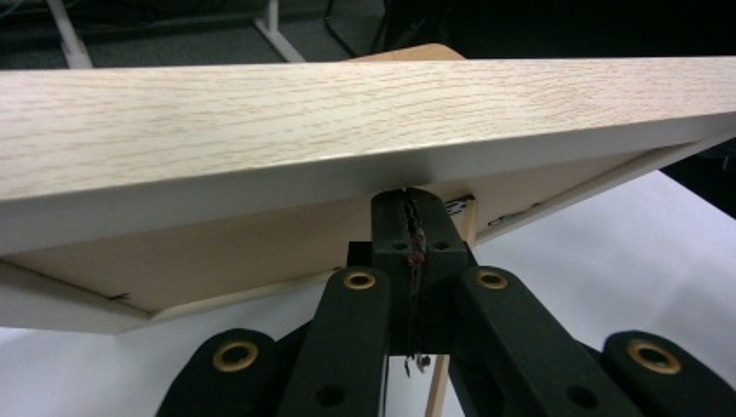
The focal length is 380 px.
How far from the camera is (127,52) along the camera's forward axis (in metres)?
1.44

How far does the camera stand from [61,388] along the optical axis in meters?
0.19

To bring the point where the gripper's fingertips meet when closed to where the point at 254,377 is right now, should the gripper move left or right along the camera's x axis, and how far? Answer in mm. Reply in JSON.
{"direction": "left", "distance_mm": 26}

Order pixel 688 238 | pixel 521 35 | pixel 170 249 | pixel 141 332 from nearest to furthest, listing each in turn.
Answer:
pixel 170 249, pixel 141 332, pixel 688 238, pixel 521 35

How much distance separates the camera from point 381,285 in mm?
70

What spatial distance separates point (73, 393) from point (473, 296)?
220 mm

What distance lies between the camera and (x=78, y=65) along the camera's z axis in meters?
1.28

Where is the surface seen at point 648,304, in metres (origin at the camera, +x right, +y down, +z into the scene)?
(0.219, 0.075, 0.292)

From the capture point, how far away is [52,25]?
4.677ft

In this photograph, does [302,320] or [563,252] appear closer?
[302,320]

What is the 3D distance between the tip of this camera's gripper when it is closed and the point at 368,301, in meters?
0.05

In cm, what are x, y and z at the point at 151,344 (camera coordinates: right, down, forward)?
(-12.1, 7.6, 20.9)

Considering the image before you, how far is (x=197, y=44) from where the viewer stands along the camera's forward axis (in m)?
1.57

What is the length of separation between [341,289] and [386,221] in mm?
26

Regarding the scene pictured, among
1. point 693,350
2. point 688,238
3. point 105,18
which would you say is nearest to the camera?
point 693,350

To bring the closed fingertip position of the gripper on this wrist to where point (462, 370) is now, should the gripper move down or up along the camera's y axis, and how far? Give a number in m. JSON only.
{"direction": "down", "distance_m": 0.025}

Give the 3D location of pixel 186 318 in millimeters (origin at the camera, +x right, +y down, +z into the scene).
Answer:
(-107, 65, 222)

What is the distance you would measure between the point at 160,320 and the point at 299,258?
93 millimetres

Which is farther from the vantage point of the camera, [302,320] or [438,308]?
[302,320]

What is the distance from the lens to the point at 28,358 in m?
0.19

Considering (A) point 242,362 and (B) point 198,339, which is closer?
(A) point 242,362

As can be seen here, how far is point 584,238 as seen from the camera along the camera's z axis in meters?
0.33

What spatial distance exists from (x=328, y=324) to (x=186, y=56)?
173.0cm

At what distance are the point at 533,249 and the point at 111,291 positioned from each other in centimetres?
28.7

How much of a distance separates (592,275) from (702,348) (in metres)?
0.09

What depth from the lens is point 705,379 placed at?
0.05 metres

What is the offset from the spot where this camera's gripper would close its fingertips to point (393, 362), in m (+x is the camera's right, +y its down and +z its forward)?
(0.005, 0.085, 0.113)
